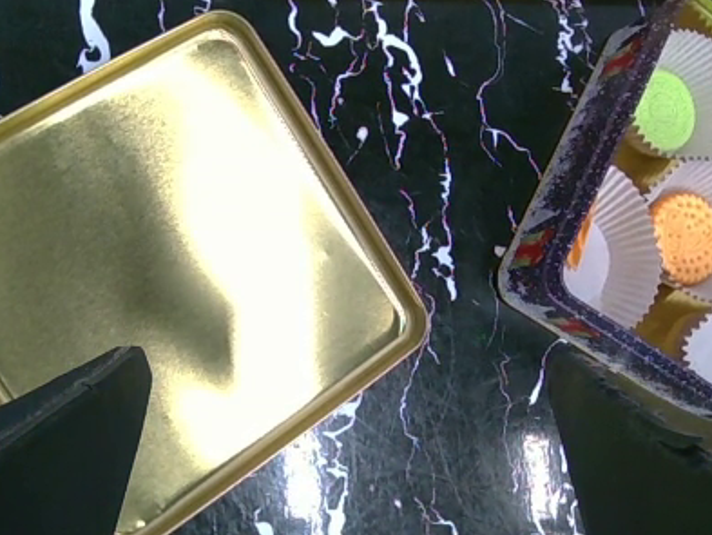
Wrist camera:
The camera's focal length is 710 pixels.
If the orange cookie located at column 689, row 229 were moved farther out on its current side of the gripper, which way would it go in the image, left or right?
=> Right
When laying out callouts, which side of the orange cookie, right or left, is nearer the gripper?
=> Left
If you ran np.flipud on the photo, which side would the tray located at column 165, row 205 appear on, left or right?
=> Left
